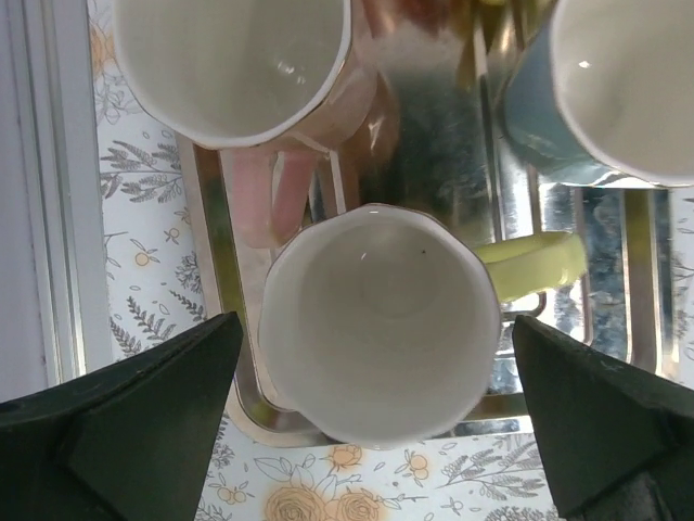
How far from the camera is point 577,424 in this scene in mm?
96

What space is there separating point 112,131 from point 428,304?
0.699ft

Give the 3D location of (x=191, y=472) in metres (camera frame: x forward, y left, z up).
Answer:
(0.114, 0.037, -0.051)

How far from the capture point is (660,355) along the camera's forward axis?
241 millimetres

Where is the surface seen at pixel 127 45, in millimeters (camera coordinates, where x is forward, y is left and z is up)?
(159, 72, 71)

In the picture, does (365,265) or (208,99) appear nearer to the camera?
(208,99)

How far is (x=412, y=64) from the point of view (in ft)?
0.823

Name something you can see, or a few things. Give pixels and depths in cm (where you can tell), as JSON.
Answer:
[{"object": "yellow-handled cup", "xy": [381, 335]}, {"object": "silver tray", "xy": [614, 261], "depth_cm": 24.4}]

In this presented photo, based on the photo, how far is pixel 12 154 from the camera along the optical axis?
1.140 feet

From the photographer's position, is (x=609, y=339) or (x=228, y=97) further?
(x=609, y=339)

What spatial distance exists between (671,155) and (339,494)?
10.23 inches

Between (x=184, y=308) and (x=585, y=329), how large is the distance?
0.237m

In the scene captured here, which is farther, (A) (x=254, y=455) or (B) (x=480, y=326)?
(A) (x=254, y=455)

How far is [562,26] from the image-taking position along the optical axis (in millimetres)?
134

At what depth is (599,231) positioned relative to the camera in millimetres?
244

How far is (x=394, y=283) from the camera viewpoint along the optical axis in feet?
0.875

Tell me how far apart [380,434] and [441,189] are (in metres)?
0.144

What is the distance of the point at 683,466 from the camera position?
61 mm
